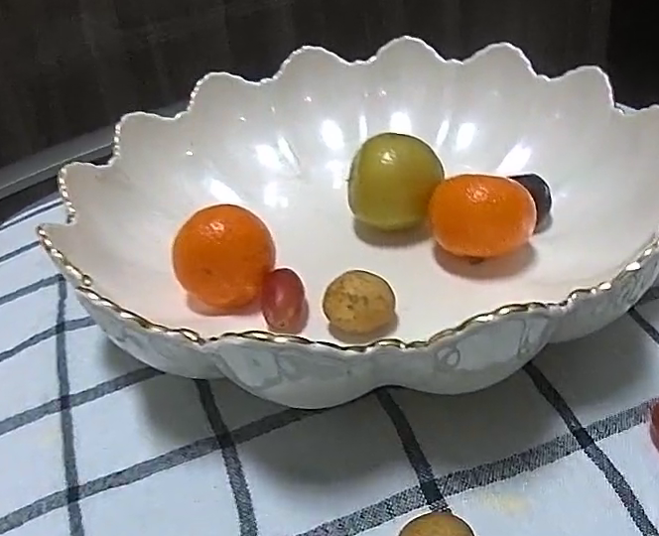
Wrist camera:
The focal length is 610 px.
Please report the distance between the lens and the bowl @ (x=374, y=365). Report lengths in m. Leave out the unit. 0.165
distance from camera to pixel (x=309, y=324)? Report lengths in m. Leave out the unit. 0.250
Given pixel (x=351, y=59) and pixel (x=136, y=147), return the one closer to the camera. pixel (x=136, y=147)
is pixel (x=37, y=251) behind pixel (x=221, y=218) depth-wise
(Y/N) Y
